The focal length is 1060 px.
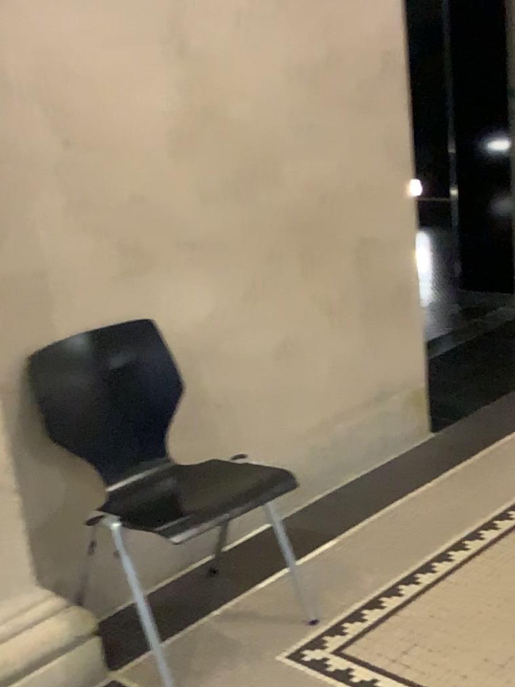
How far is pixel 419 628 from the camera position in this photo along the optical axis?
2.72m

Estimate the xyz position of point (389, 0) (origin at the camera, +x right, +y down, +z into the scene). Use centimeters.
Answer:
(44, -113, 357)

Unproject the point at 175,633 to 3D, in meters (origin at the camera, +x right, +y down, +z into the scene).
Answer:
(-0.22, 0.79, 2.83)

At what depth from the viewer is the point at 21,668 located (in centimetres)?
250

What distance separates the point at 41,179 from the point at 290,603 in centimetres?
133

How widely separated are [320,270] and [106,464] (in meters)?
1.07

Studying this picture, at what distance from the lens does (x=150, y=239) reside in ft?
9.79

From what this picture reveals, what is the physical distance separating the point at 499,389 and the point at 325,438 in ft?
3.87

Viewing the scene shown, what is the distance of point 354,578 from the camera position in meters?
3.02

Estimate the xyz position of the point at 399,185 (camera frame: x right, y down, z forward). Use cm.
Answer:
(50, -55, 373)

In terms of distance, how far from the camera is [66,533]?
2803 millimetres

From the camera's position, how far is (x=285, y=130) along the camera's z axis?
3.31 meters

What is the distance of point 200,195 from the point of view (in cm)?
310

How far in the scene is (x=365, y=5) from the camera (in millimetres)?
3489

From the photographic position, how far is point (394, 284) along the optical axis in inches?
149

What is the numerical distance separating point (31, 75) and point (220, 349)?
1.00 metres
